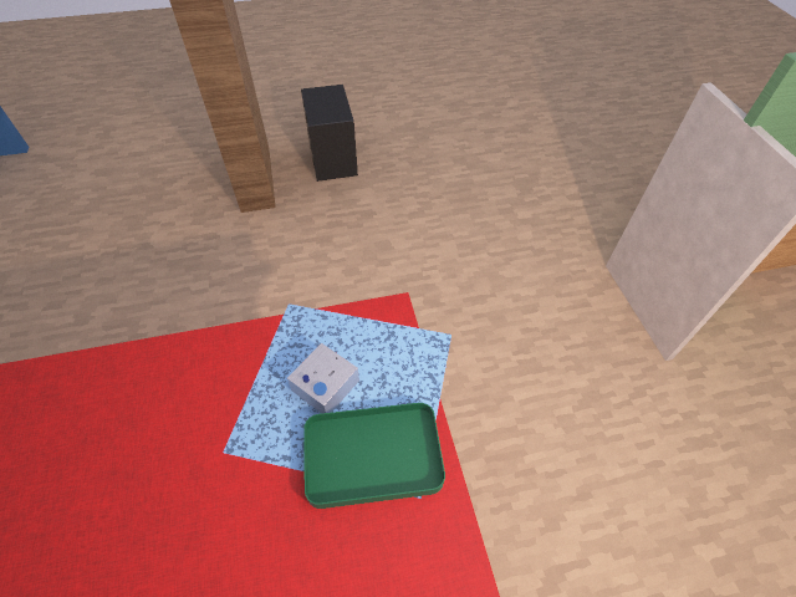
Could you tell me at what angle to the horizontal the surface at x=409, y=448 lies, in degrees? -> Approximately 0°.
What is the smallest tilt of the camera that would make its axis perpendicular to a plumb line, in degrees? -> Approximately 53°.
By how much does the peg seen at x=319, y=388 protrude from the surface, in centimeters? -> Approximately 0.7 cm.
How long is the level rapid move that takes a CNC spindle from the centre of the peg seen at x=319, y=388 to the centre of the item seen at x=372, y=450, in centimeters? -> Approximately 17.0 cm.
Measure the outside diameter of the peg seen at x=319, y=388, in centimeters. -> Approximately 2.9 cm.
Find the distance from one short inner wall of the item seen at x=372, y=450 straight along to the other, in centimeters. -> Approximately 27.7 cm.
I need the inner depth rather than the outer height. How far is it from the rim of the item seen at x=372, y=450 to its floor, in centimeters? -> Approximately 3.1 cm.
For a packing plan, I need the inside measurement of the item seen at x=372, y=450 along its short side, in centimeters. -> Approximately 18.3 cm.
